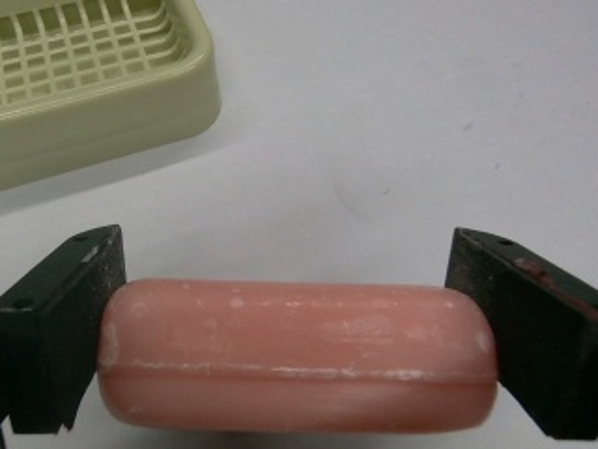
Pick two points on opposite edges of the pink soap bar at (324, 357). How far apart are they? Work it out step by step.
Real size ≈ 7.4 cm
Edges: (100, 351), (494, 363)
Size in pixels = √((494 - 100)² + (363 - 351)²) = 394 px
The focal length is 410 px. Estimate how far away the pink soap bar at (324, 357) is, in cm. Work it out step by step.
Distance from the camera = focal length × real size / size in pixels = 410 × 7.4 / 394 = 7.7 cm
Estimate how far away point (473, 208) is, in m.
0.161
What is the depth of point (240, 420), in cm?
7.5
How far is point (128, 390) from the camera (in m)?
0.074
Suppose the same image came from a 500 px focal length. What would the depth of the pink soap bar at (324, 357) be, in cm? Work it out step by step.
Distance from the camera = focal length × real size / size in pixels = 500 × 7.4 / 394 = 9.4 cm
